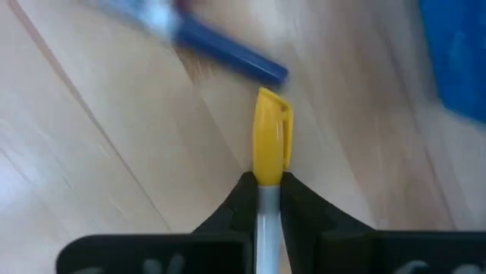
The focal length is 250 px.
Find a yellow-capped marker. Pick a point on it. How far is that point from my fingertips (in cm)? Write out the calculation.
Where the fingertips would meet: pixel (267, 181), depth: about 10.9 cm
Yellow-capped marker: pixel (274, 113), depth: about 9.5 cm
Ahead = object depth - fingertip depth = 9.5 - 10.9 = -1.4 cm
Right of the fingertips: about 0.1 cm
Down from the fingertips: about -2.8 cm
Total distance = sqrt(ahead^2 + right^2 + down^2) = sqrt((-1.4)^2 + 0.1^2 + (-2.8)^2) = 3.1 cm
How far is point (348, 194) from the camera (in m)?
0.12
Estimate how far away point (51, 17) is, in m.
0.10
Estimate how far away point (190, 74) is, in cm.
10.5
